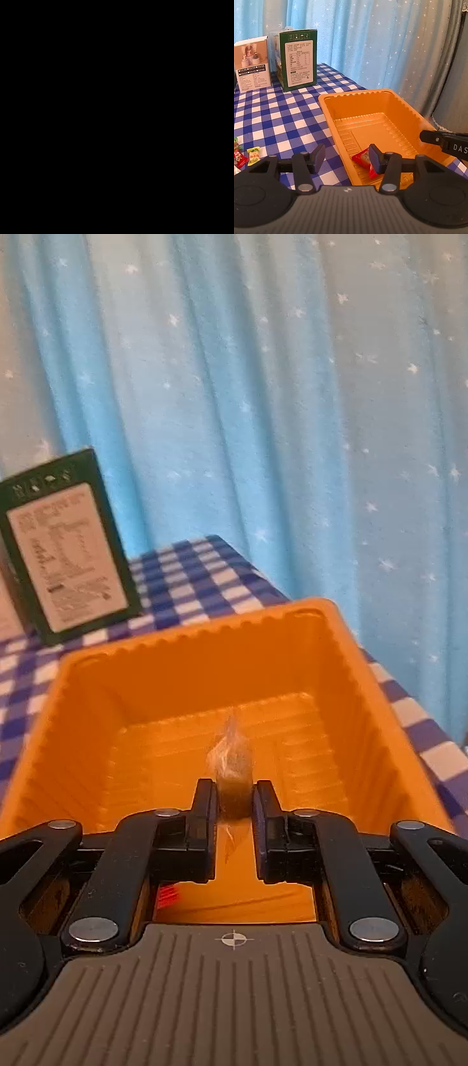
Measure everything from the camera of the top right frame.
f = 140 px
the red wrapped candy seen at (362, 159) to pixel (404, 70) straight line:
984 millimetres
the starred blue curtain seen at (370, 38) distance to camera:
754 millimetres
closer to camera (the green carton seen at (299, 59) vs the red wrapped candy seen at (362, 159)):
The red wrapped candy
